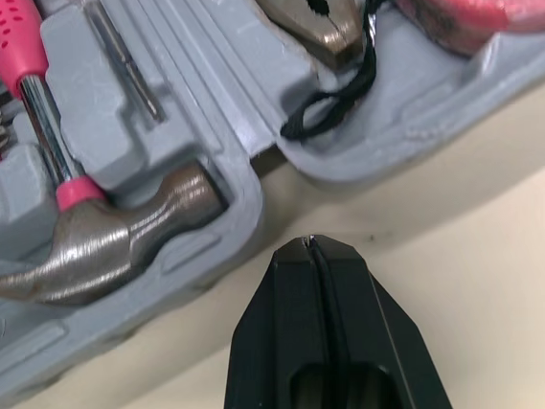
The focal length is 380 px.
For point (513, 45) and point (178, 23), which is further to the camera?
point (178, 23)

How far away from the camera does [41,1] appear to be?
13.9cm

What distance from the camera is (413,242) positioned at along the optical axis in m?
0.10

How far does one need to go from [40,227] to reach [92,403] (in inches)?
2.06

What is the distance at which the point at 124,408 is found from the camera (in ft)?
0.32

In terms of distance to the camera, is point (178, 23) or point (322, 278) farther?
point (178, 23)

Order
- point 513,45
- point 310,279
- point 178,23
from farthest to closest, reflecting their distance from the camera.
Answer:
point 178,23 > point 513,45 > point 310,279

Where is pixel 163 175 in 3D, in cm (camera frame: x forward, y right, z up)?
(11.2, -3.2, 0.8)

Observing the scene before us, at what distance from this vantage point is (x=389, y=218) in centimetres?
10.1

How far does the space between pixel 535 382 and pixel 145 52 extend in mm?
137

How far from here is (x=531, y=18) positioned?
0.310 ft

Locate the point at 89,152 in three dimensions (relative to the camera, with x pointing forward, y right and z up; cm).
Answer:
(11.0, -5.3, 1.5)

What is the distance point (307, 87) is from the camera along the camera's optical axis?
0.11 m

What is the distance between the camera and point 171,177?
3.95 inches

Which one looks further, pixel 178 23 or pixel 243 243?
pixel 178 23

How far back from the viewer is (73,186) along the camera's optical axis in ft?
0.35

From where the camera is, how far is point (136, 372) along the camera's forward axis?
0.332 feet

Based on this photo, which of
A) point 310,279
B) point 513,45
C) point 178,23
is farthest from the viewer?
point 178,23

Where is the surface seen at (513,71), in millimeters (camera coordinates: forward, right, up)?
(89, 57, 31)

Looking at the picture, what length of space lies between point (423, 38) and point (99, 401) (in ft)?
0.45

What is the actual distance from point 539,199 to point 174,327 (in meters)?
0.10

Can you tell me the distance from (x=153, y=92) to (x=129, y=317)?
0.07 meters

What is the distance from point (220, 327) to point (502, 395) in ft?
0.23
